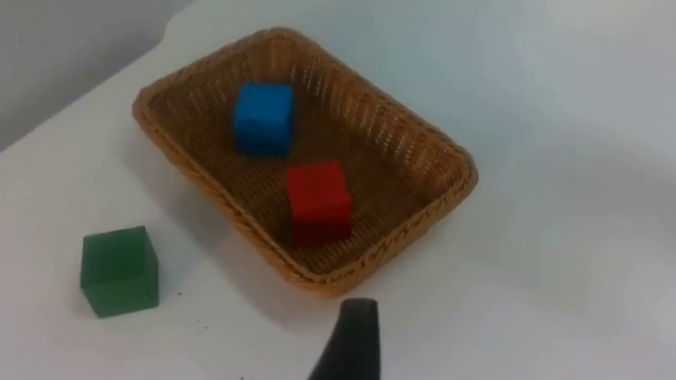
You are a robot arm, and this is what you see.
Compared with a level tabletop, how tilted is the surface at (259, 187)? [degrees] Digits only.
1
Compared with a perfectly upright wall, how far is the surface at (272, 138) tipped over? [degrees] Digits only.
3
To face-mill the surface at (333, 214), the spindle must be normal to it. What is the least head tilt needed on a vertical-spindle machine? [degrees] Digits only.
88
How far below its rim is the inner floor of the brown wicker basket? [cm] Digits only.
5.6
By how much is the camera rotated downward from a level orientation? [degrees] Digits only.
50
